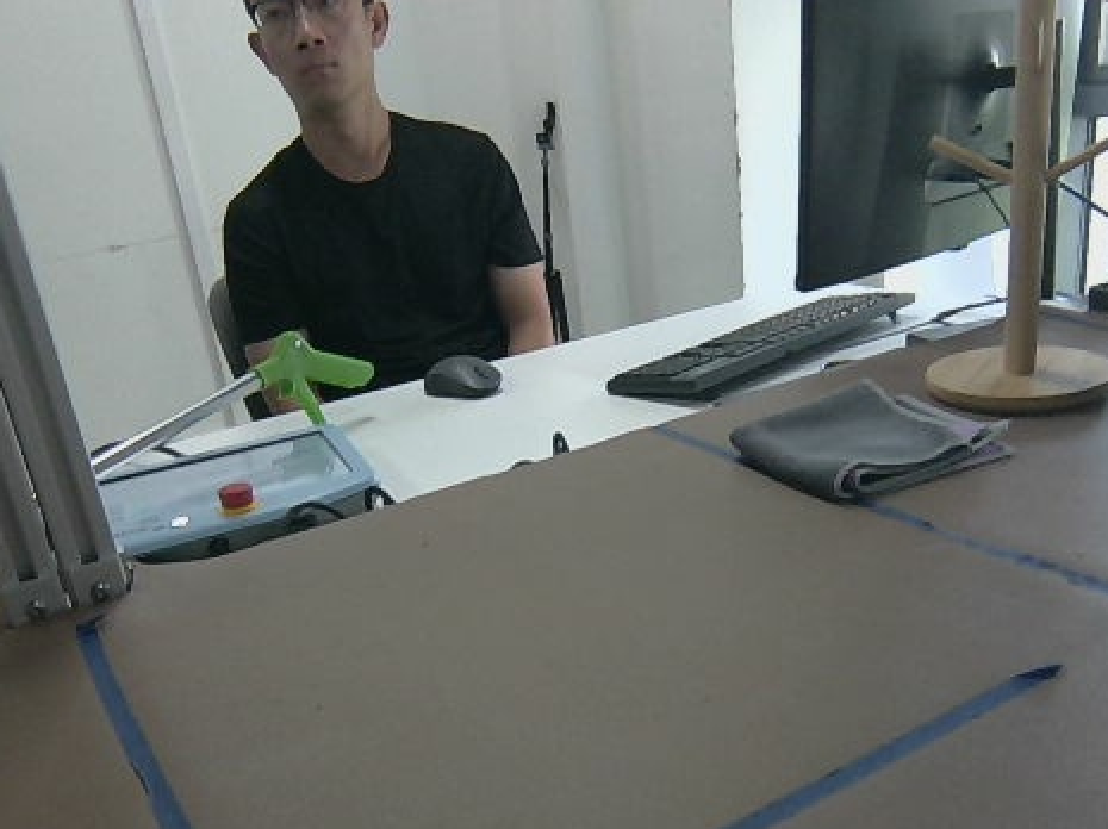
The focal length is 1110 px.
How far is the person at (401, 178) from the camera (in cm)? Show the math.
Physical size: about 42.8 cm
Endpoints: (228, 207), (506, 162)
Size in pixels = sqrt((506 - 228)^2 + (207 - 162)^2) = 282 px
Depth = focal length * physical size / size in pixels = 1110 * 42.8 / 282 = 168.5 cm
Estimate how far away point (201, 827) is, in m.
0.413
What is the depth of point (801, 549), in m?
0.583
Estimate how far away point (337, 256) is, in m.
1.669
